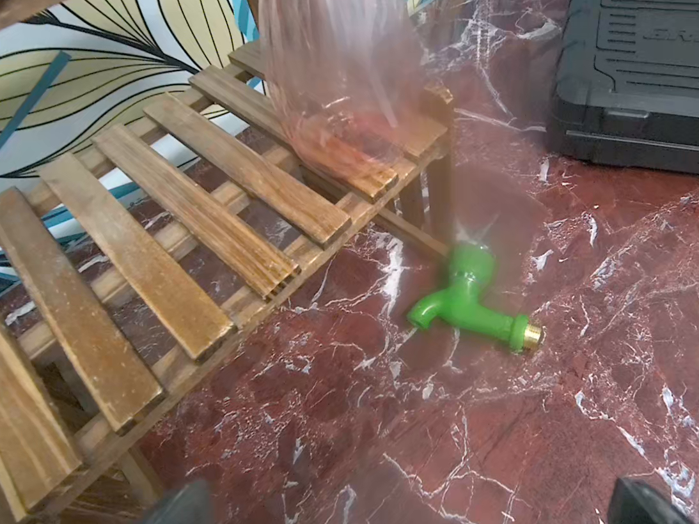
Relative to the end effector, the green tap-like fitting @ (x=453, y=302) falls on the right.
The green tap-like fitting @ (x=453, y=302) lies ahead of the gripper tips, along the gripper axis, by 9.5 in.
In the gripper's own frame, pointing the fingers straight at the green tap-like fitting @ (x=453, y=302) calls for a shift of 1.5 in to the right and 4.2 in down.
